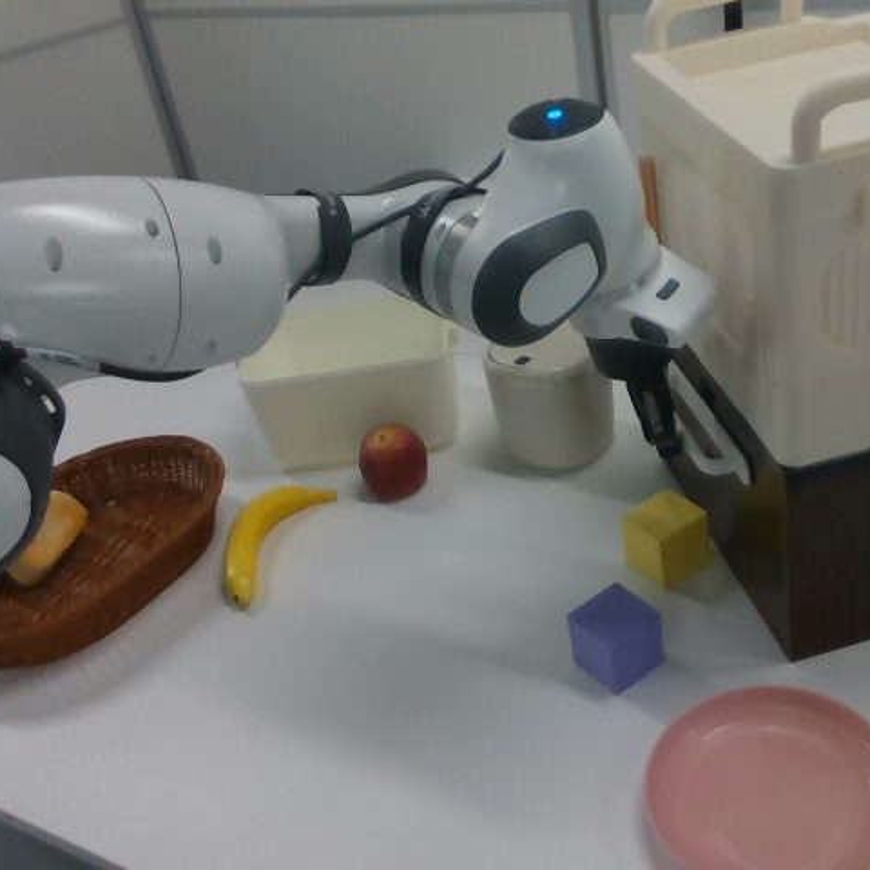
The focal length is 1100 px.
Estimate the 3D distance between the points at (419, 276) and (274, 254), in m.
0.17
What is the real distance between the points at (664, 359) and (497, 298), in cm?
20.1
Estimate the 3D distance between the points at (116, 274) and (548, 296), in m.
0.29
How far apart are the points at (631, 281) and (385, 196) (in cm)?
19.2
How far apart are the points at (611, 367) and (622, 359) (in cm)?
1.5
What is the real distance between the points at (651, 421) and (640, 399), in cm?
2.0
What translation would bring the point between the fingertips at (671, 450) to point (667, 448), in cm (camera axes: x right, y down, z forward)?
-0.5, -0.2, -2.2
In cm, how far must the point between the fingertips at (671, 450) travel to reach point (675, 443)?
2.6
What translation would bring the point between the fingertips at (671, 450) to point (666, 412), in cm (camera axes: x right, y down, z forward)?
-1.0, -3.4, -5.7
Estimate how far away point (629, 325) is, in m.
0.84
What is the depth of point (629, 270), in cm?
82.2
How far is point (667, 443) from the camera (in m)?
0.99
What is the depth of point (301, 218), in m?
0.74
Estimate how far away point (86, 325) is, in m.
0.56
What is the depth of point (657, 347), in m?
0.88
